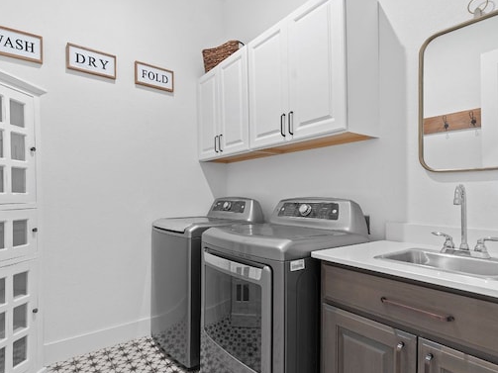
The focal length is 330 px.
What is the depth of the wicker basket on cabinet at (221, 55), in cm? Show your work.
Endpoints: (204, 71), (243, 42)
True span ≈ 39.2 cm
Span in the image = √((243 - 204)² + (71 - 42)²) = 49 px
Distance from the camera = focal length · true span / span in the image = 330 · 39.2 / 49 = 264.0 cm
